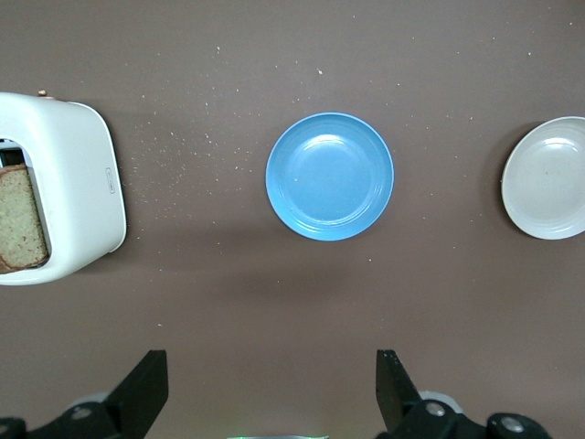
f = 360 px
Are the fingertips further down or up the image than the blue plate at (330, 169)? down
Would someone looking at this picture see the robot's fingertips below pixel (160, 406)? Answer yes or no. no
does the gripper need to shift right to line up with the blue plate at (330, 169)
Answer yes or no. yes
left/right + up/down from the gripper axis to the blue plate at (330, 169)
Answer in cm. 6.5 cm right; 11.2 cm up
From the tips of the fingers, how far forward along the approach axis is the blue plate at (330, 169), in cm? roughly 41.0 cm
